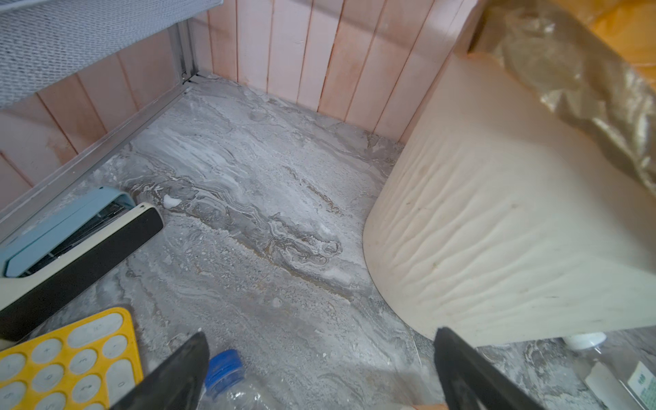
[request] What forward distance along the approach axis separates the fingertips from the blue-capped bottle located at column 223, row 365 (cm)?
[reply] roughly 5.6 cm
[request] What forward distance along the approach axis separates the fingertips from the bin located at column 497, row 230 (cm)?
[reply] roughly 6.5 cm
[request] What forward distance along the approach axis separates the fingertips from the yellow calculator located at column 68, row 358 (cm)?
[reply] roughly 5.4 cm
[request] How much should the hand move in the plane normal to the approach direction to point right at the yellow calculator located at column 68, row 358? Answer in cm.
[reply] 19.8 cm left, then 9.0 cm down
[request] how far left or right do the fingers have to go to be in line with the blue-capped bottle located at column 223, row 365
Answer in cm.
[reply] 7.8 cm left
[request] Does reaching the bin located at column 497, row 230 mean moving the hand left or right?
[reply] right
